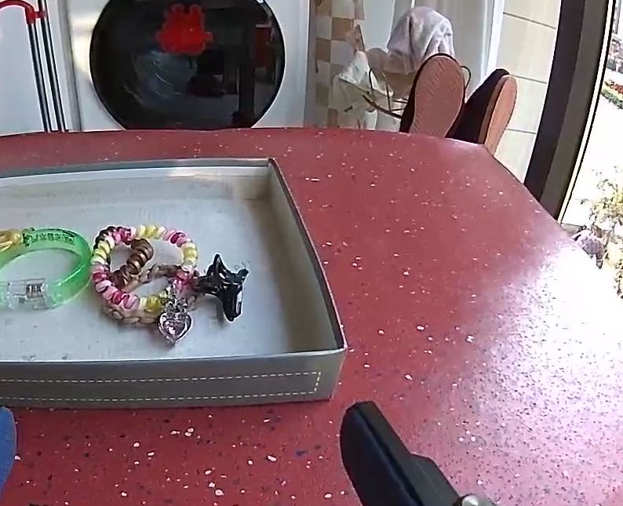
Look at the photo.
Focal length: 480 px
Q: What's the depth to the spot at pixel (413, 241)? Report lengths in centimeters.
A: Approx. 37.2 centimeters
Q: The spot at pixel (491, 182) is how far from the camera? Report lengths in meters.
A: Approx. 0.489 meters
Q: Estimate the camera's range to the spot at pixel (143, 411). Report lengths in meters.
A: Approx. 0.213 meters
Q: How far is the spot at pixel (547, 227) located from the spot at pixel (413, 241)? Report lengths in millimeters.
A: Approx. 158 millimeters
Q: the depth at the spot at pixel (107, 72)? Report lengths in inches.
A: Approx. 42.6 inches
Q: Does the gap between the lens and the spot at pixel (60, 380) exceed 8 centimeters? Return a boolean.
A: True
